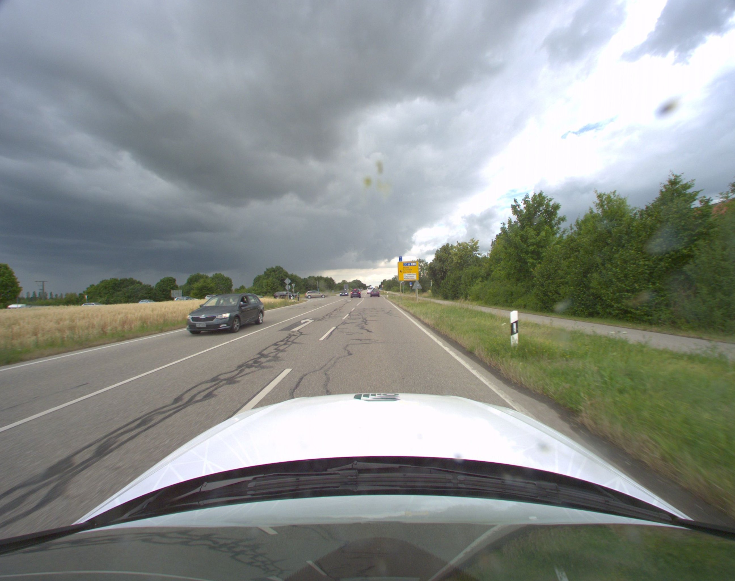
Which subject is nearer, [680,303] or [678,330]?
[678,330]

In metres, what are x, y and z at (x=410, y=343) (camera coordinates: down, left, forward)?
(1.49, -1.04, 7.63)

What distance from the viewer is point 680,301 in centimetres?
921

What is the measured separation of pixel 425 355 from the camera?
6177 mm

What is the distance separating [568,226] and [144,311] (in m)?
25.5

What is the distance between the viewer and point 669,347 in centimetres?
583

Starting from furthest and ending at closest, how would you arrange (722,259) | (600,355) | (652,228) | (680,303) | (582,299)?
(582,299) > (652,228) > (680,303) > (722,259) > (600,355)

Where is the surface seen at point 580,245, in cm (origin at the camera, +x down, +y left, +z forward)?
(-227, -1109, 1468)

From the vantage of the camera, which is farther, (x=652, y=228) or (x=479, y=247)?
(x=479, y=247)

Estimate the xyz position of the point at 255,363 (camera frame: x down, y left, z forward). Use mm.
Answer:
(1529, 2451, 5729)

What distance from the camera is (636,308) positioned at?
10.6m

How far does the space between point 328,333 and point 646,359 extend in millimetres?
7872

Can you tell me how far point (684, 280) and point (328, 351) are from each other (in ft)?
41.0

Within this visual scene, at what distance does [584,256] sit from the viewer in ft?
45.1

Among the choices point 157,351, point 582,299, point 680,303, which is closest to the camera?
point 157,351

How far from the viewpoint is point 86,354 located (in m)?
7.26

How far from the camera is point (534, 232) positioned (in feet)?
61.3

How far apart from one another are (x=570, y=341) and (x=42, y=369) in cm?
1153

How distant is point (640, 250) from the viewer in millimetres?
10811

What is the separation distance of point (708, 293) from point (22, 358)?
61.7 ft

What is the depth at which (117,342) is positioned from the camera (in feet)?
29.6

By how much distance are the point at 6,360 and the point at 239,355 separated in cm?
541
